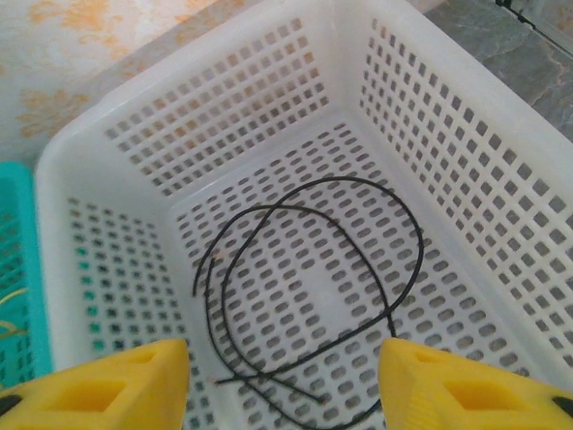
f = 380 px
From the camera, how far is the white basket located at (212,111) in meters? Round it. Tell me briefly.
0.29 metres, roughly.
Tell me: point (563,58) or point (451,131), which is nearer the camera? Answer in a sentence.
Point (451,131) is nearer the lens.
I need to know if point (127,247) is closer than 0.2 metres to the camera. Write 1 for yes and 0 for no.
0
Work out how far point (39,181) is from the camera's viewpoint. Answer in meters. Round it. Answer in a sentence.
The camera is 0.25 metres from point (39,181).
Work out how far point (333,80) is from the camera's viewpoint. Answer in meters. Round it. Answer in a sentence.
I'd say 0.31 metres.
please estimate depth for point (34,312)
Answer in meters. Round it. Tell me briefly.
Estimated at 0.21 metres.
